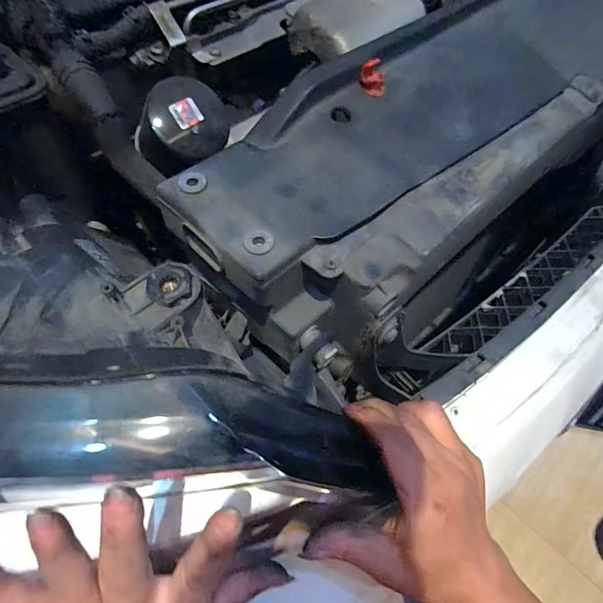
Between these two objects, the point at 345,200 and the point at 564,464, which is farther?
the point at 564,464

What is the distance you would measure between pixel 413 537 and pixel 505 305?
0.219 m

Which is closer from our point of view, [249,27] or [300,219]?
[300,219]

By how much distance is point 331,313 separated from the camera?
27.8cm

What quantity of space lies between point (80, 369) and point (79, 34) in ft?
0.939

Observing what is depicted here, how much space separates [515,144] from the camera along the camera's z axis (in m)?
0.291

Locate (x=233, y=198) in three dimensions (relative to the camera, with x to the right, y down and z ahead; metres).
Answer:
(-0.043, -0.064, 0.248)

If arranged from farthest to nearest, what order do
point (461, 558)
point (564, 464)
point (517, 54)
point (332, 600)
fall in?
point (564, 464)
point (517, 54)
point (332, 600)
point (461, 558)

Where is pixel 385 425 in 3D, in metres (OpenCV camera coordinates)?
(0.053, 0.078, 0.248)

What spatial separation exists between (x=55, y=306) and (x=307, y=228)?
5.84 inches

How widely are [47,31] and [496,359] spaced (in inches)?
17.12

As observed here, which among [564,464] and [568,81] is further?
[564,464]

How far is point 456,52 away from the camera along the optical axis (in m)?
0.316

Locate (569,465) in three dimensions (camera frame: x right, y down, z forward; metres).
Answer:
(0.583, 0.358, 0.862)

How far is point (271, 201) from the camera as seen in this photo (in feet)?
0.818

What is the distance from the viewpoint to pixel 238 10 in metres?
0.430

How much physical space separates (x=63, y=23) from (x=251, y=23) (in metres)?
0.199

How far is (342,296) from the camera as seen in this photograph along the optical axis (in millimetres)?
265

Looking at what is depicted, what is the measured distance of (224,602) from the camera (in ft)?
0.786

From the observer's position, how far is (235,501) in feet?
0.851

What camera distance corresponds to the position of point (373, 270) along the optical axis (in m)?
0.247

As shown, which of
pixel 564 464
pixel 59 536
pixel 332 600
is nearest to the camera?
pixel 59 536

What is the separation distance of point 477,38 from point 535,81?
5.9 cm
